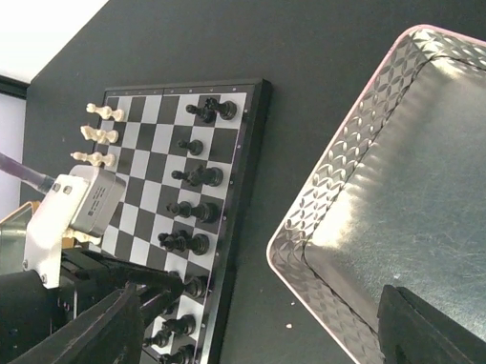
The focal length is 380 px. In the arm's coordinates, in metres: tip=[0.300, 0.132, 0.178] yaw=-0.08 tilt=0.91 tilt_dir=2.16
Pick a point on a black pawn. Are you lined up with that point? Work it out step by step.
Black pawn: pixel (183, 357)
Where the gripper would land if lowered straight down: (437, 279)
Gap right in the picture ≈ -0.207 m
Gap up in the picture ≈ -0.072 m
Picture right, in the arm's axes = (cos(yaw), sin(yaw)) = (cos(-0.08), sin(-0.08)) = (0.997, -0.080)
Picture up, in the arm's axes = (-sin(yaw), cos(yaw)) = (0.080, 0.997)
Move = gap right · picture right + gap up · picture up = -0.207 · (0.997, -0.080) + (-0.072) · (0.080, 0.997) = (-0.212, -0.055) m
New position = tip + move = (0.300, 0.132) + (-0.212, -0.055) = (0.088, 0.077) m
Distance to move = √((-0.212)² + (-0.055)²) = 0.219 m
Lined up (within 0.02 m)? 0.219 ≥ 0.02, so no
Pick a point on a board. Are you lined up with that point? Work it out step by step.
Board: pixel (148, 153)
Where the gripper would land if lowered straight down: (437, 279)
Gap right in the picture ≈ -0.280 m
Gap up in the picture ≈ 0.128 m
Picture right, in the arm's axes = (cos(yaw), sin(yaw)) = (cos(-0.08), sin(-0.08)) = (0.997, -0.080)
Picture up, in the arm's axes = (-sin(yaw), cos(yaw)) = (0.080, 0.997)
Move = gap right · picture right + gap up · picture up = -0.280 · (0.997, -0.080) + 0.128 · (0.080, 0.997) = (-0.269, 0.150) m
New position = tip + move = (0.300, 0.132) + (-0.269, 0.150) = (0.031, 0.282) m
Distance to move = √((-0.269)² + 0.150²) = 0.308 m
Lined up (within 0.02 m)? 0.308 ≥ 0.02, so no
